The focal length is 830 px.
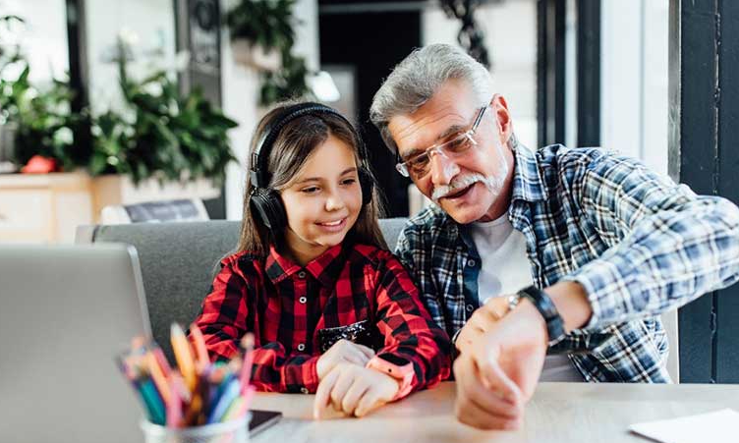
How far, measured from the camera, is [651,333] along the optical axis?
1487 millimetres

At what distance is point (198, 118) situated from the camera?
484 cm

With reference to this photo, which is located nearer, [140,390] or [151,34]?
[140,390]

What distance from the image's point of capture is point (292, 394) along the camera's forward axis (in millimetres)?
1234

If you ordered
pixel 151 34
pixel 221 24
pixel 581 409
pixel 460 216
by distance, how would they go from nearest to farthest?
1. pixel 581 409
2. pixel 460 216
3. pixel 151 34
4. pixel 221 24

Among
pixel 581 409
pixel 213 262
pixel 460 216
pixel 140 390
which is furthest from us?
pixel 213 262

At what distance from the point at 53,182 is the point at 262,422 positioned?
10.4 feet

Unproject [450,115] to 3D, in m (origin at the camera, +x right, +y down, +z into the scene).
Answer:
(0.14, -0.19, 1.45)

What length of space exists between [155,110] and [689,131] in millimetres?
3466

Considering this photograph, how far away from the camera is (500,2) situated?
986 cm

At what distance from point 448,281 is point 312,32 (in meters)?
8.33

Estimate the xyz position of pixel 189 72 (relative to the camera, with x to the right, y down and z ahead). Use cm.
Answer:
(-128, -106, 597)

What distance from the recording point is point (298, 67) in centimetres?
777

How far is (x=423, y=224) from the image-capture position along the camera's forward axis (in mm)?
1614

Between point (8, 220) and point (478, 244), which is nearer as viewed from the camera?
point (478, 244)

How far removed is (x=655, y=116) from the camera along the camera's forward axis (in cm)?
253

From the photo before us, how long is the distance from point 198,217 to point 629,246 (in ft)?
6.85

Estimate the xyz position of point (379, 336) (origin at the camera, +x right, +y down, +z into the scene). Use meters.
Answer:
(0.02, 0.21, 1.49)

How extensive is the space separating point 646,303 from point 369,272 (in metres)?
0.55

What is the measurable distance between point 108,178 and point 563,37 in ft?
11.5

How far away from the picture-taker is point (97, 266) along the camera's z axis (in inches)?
30.0

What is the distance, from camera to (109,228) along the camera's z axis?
1967mm
